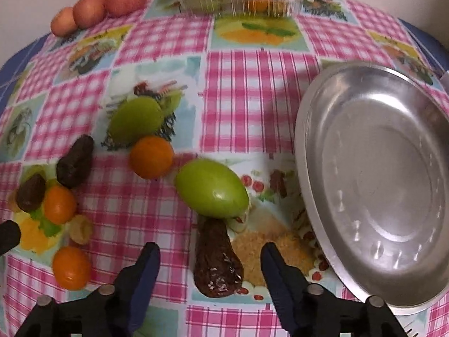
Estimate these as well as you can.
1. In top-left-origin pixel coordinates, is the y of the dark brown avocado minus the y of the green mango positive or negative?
positive
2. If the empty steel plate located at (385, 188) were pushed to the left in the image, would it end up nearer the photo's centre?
yes
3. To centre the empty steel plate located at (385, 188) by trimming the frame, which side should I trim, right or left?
left
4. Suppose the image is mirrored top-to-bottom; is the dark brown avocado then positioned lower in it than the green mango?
no
